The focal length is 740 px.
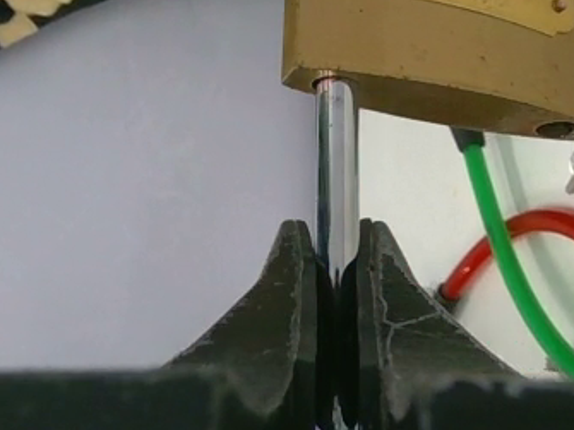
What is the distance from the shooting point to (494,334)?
1.494ft

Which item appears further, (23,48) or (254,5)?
(254,5)

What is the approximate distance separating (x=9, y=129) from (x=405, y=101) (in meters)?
0.663

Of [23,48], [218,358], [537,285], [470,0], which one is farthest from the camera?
[23,48]

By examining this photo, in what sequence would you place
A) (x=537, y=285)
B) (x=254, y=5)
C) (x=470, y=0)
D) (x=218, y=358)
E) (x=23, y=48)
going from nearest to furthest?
(x=218, y=358), (x=470, y=0), (x=537, y=285), (x=23, y=48), (x=254, y=5)

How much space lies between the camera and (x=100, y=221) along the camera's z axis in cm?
75.7

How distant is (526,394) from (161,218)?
751mm

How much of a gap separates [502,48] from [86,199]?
666 millimetres

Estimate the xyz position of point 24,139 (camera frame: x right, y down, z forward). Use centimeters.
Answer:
(-25.1, -7.4, 73.4)

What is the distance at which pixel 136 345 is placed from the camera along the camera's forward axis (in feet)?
2.535

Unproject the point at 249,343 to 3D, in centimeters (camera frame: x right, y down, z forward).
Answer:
(-0.4, 1.5, 8.7)

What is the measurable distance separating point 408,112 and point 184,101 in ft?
2.136

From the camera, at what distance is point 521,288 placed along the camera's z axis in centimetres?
38.6

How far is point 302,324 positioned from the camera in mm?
94

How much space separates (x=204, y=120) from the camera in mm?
777

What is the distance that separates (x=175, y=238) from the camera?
2.547ft

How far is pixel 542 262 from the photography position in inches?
15.78

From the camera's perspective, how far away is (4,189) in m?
0.733

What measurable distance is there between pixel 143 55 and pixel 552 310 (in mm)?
512

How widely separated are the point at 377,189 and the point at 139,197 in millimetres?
257

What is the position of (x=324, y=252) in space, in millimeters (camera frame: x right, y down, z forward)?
(6, 6, 121)

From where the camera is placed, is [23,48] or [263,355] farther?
[23,48]
